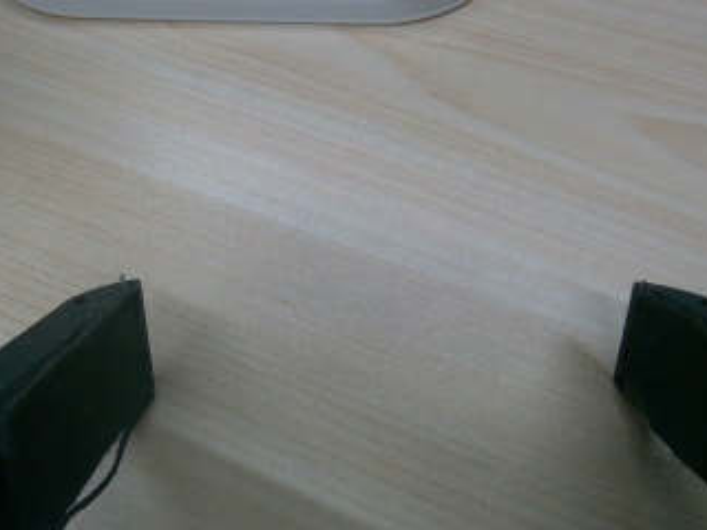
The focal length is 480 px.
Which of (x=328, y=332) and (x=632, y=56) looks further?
(x=632, y=56)

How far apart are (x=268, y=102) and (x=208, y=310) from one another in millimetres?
63

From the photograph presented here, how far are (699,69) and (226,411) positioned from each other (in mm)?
159

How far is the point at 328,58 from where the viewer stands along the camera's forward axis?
0.464 ft

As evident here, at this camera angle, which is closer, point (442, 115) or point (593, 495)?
point (593, 495)

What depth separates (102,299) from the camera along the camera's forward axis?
73 millimetres

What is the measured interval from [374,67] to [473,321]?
8.1cm

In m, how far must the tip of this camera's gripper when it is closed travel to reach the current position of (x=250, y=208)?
0.04

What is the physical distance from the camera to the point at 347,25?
14.8cm

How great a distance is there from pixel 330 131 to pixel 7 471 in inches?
4.04

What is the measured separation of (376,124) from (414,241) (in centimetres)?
3.7

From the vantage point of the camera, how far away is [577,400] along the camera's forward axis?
98 millimetres

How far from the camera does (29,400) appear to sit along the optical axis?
53mm

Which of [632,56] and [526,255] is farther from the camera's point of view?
[632,56]

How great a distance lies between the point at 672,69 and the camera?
141mm

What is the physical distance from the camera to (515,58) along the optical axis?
0.467 ft

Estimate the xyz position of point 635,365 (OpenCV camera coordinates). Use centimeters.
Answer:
(4.8, 1.7, 8.2)

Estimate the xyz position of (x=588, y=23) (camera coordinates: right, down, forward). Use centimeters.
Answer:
(7.3, -7.5, 15.0)

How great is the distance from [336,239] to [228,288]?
1.08 inches

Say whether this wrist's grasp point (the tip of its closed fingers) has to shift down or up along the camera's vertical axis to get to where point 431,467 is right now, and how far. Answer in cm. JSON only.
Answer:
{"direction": "down", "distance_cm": 3.2}

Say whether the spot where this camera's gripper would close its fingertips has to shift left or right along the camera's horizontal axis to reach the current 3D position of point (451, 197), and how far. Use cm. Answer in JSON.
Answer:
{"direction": "right", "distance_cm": 1.9}

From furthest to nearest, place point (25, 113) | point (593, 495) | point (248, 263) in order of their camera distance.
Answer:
point (25, 113)
point (248, 263)
point (593, 495)

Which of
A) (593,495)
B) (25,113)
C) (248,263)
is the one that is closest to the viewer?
(593,495)

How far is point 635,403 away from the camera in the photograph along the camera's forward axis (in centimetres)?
9.7

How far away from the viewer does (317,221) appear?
0.12 meters

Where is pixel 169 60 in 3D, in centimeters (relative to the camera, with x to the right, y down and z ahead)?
(-5.5, -6.1, 14.0)

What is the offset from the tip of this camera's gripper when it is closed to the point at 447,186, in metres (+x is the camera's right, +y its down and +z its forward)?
(0.018, -0.026, 0.009)
